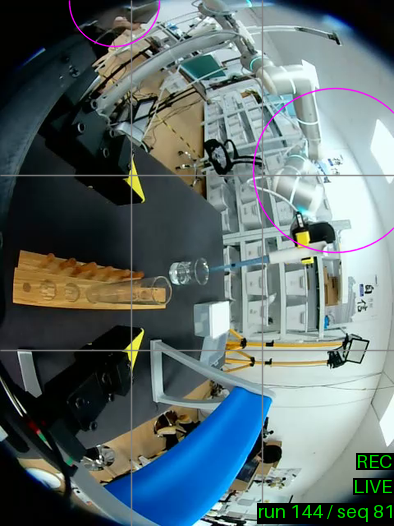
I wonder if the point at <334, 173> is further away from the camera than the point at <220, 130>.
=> nope
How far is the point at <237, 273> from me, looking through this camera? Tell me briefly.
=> Approximately 2.14 metres.
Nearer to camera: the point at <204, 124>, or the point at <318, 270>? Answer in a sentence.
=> The point at <318, 270> sits closer.
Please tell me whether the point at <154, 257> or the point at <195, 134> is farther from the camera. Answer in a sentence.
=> My answer is the point at <195, 134>.
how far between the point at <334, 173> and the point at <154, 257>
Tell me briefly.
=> Estimated: 2.91 metres.
